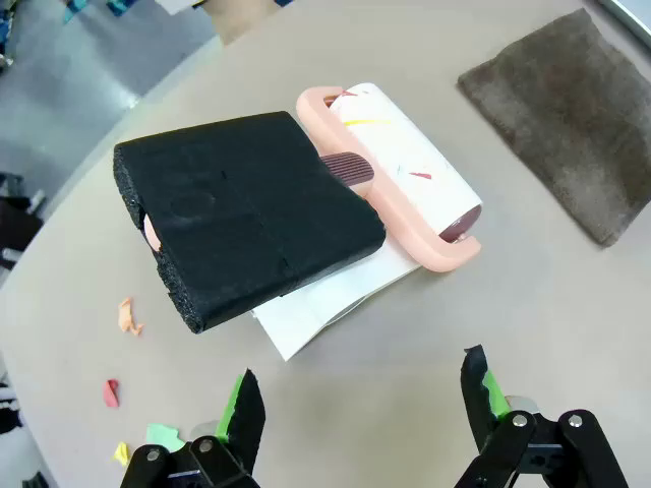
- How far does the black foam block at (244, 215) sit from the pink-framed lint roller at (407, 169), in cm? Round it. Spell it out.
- Ten centimetres.
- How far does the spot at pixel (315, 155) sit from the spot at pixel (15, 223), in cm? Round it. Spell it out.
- One hundred eighty-two centimetres.
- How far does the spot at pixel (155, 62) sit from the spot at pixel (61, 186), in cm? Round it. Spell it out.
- Seventy-five centimetres.
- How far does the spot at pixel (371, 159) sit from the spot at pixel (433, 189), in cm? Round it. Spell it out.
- Four centimetres.
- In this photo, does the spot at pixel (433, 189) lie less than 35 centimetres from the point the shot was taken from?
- Yes.
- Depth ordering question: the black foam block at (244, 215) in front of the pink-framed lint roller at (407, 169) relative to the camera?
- Yes.
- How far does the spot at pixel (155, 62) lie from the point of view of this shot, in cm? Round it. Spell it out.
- One hundred thirty-five centimetres.
